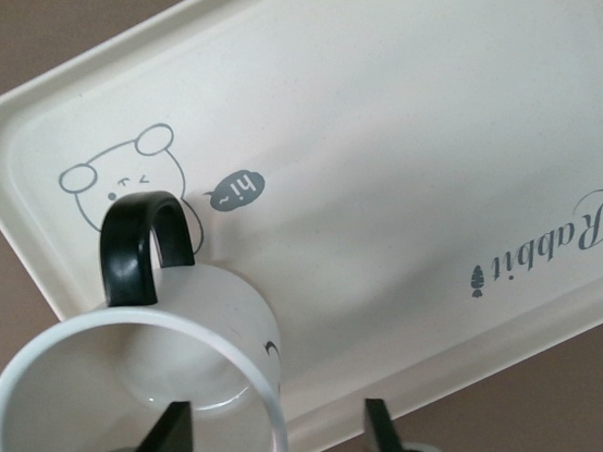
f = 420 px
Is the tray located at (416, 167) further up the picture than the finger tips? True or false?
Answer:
True
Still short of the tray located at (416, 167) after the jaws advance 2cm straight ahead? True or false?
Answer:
True
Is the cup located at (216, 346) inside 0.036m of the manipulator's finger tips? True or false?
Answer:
False
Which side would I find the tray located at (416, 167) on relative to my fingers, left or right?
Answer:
Right
